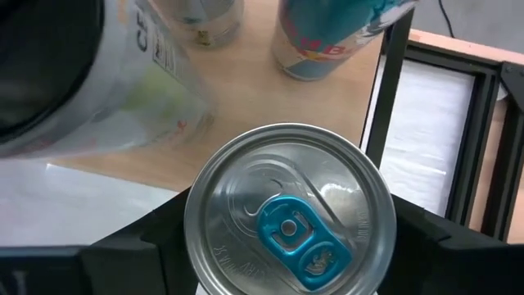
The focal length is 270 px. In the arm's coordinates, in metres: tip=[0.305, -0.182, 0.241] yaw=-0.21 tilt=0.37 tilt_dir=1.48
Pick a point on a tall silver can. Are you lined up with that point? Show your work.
Tall silver can: pixel (290, 221)
Where the gripper would land: (286, 192)
Gap right in the picture ≈ -0.001 m
Gap up in the picture ≈ -0.001 m
Picture right, in the arm's axes = (cos(yaw), sin(yaw)) = (cos(-0.21), sin(-0.21)) = (0.978, -0.208)
Picture up, in the arm's axes = (-sin(yaw), cos(yaw)) = (0.208, 0.978)
Move = gap right × picture right + gap up × picture up = -0.001 × (0.978, -0.208) + (-0.001) × (0.208, 0.978) = (-0.001, -0.001) m
New position = tip + move = (0.305, -0.182) + (-0.001, -0.001) = (0.304, -0.183) m
Length of the move = √((-0.001)² + (-0.001)²) = 0.001 m
Lined up (within 0.02 m)? 0.001 < 0.02, so yes
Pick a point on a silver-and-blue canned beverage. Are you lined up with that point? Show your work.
Silver-and-blue canned beverage: pixel (208, 19)
Where the gripper would land: (286, 192)
Gap right in the picture ≈ -0.042 m
Gap up in the picture ≈ 0.090 m
Picture right, in the arm's axes = (cos(yaw), sin(yaw)) = (cos(-0.21), sin(-0.21)) = (0.978, -0.208)
Picture up, in the arm's axes = (-sin(yaw), cos(yaw)) = (0.208, 0.978)
Move = gap right × picture right + gap up × picture up = -0.042 × (0.978, -0.208) + 0.090 × (0.208, 0.978) = (-0.022, 0.097) m
New position = tip + move = (0.305, -0.182) + (-0.022, 0.097) = (0.283, -0.085) m
Length of the move = √((-0.022)² + 0.097²) = 0.099 m
Lined up (within 0.02 m)? 0.099 ≥ 0.02, so no
